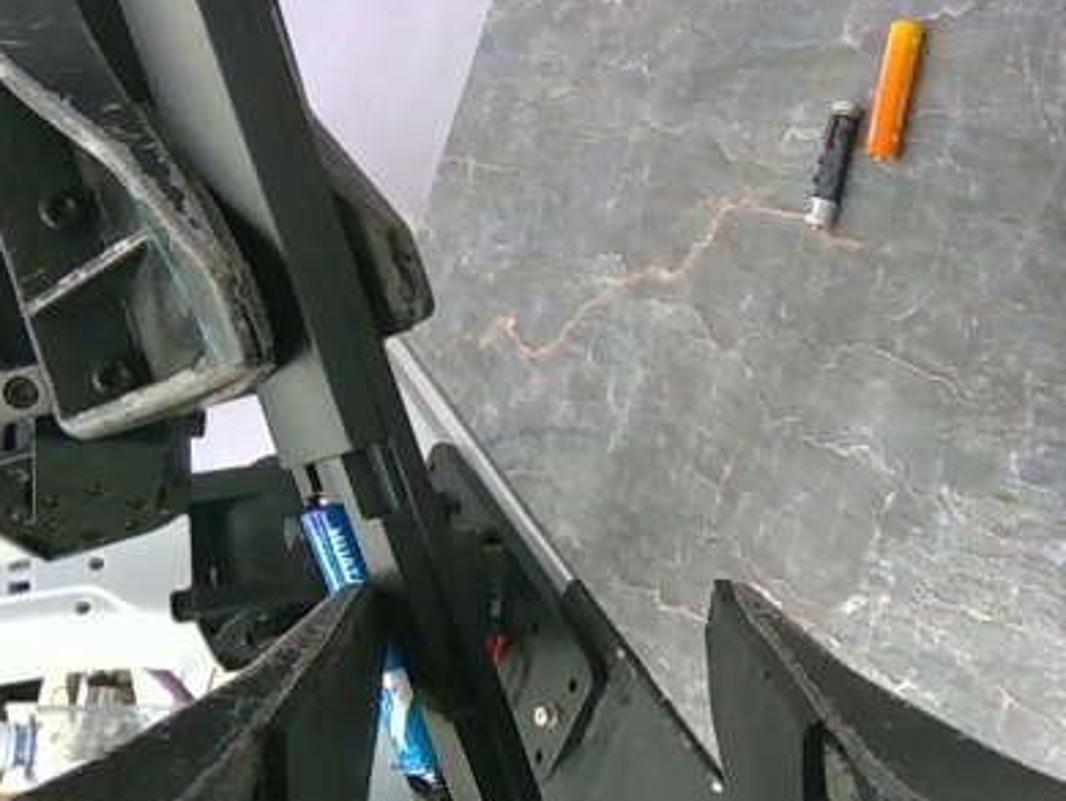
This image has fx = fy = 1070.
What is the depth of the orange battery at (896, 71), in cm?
33.9
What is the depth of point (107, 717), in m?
0.801
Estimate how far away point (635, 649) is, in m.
0.436
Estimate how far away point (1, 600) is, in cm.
40.9
